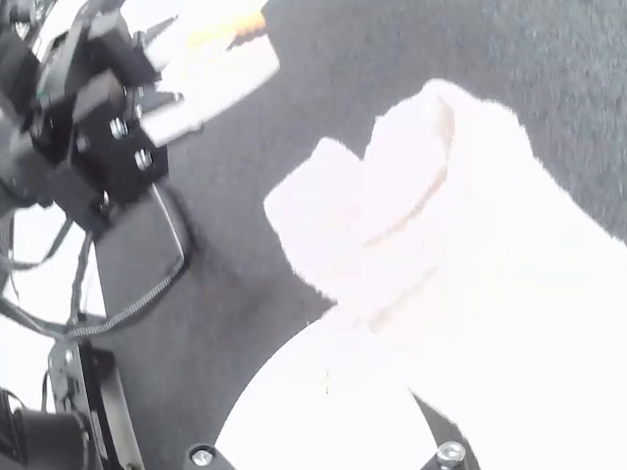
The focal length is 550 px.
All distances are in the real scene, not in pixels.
How far is the spot at column 161, row 91 away from the spot at column 267, row 152? A rough figure will do. Best guess: 7in.
What is the depth value of the spot at column 561, row 23? A rough figure will do. Somewhere near 9in.
Which has the larger depth value, the spot at column 505, row 430 or the spot at column 267, row 152? The spot at column 267, row 152 sits farther back.
depth from camera for the spot at column 52, row 444
A rough figure will do. Roughly 13in.
Which is further off, the spot at column 161, row 91 or the spot at column 465, row 60? The spot at column 465, row 60 is farther.
What's the distance to the spot at column 424, row 59 from the camera position? A rough figure will do. Roughly 12in from the viewpoint.
Give the 3D distance separating the spot at column 561, row 23 and the spot at column 424, row 59. A rough figure will do. Around 4in, point to point.
